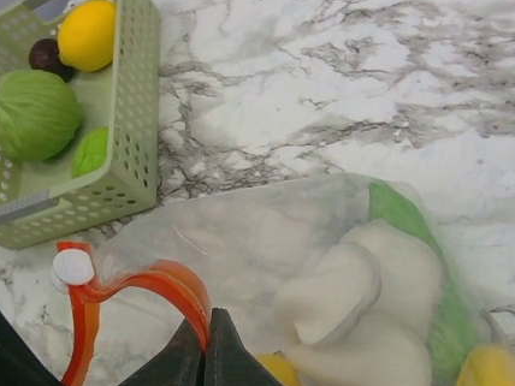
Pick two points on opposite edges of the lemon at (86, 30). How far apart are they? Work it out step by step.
True span ≈ 7.3 cm
Opposite edges: (83, 71), (89, 2)
Span in the image = sqrt((89 - 83)^2 + (71 - 2)^2) = 69 px
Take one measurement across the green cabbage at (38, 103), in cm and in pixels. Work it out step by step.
True span ≈ 9.5 cm
Opposite edges: (22, 160), (47, 72)
Span in the image = sqrt((47 - 22)^2 + (160 - 72)^2) = 91 px
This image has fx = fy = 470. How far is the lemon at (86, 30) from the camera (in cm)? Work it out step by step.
Distance from the camera = focal length * true span / span in the image = 470 * 7.3 / 69 = 49.7 cm
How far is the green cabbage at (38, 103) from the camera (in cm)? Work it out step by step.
Distance from the camera = focal length * true span / span in the image = 470 * 9.5 / 91 = 49.1 cm
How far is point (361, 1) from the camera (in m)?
0.431
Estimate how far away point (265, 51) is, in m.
0.462
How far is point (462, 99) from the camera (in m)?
0.356
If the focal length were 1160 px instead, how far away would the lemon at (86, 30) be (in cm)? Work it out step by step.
Distance from the camera = focal length * true span / span in the image = 1160 * 7.3 / 69 = 122.7 cm
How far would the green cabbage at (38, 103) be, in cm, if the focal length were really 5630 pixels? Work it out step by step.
Distance from the camera = focal length * true span / span in the image = 5630 * 9.5 / 91 = 587.7 cm
